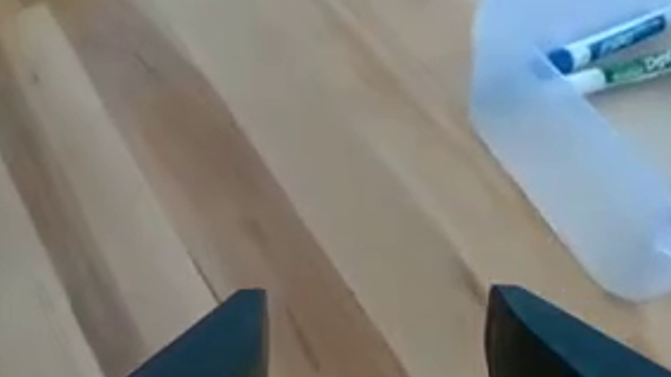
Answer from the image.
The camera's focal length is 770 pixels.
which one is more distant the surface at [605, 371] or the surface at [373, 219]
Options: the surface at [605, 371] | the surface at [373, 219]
the surface at [373, 219]
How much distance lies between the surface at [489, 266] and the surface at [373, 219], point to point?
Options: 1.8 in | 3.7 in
1.8 in
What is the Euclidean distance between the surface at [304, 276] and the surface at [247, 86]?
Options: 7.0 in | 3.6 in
3.6 in
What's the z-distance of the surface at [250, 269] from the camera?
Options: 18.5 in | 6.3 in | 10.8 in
10.8 in
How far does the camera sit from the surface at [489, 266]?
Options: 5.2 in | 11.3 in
11.3 in
